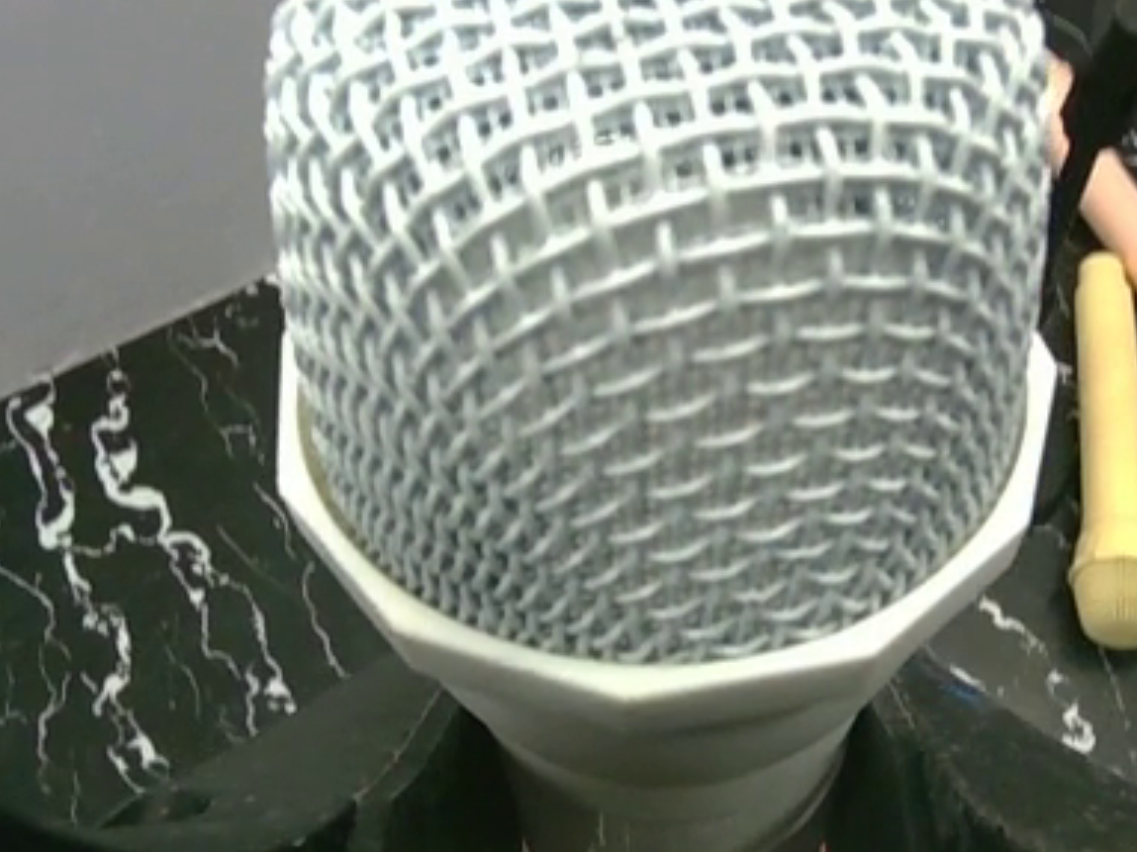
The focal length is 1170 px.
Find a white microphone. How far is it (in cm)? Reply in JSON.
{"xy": [657, 99], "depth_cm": 5.6}
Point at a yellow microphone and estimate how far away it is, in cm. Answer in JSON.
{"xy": [1117, 574], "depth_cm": 54.5}
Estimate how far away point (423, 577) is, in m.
0.073
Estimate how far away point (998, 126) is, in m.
0.062
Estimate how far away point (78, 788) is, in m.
0.542
